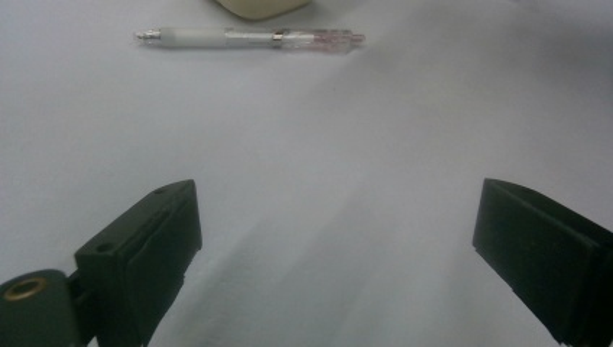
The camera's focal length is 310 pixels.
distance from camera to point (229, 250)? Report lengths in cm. Estimated at 12.9 cm.
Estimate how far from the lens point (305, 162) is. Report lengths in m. About 0.161 m from the camera.
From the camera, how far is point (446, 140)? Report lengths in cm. 18.5 cm.
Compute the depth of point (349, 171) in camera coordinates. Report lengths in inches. Point (349, 171) sits about 6.4 in away.
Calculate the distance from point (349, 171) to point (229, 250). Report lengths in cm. Straight line: 7.1 cm.
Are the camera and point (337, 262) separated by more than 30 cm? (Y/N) N
